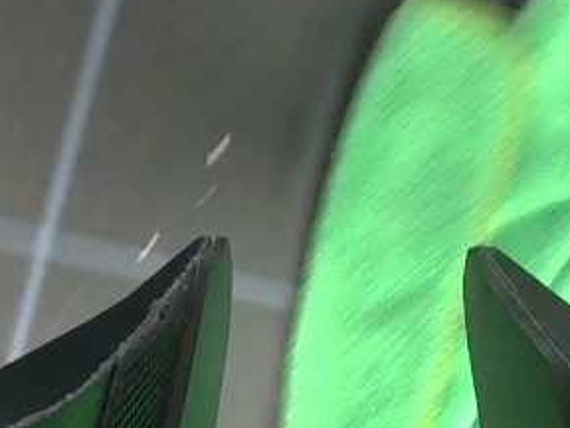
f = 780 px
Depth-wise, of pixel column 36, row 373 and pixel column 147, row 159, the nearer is pixel column 36, row 373.
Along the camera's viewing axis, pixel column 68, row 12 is 19 centimetres out.
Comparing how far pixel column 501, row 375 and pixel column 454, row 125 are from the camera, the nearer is pixel column 501, row 375.
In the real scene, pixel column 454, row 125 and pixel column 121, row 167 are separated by 9 centimetres, point to point.
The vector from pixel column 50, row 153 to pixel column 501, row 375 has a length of 13 centimetres.
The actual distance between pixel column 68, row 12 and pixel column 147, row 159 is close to 4 centimetres.
